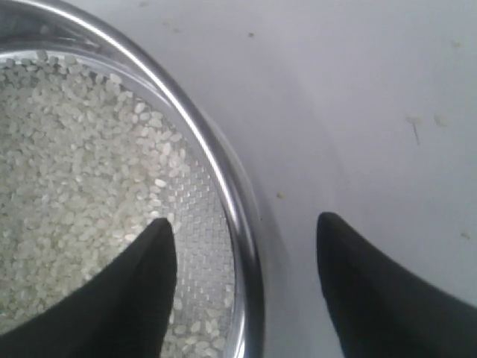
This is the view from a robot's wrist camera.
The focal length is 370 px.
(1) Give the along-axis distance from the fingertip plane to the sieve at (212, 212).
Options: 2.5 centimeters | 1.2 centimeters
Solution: 2.5 centimeters
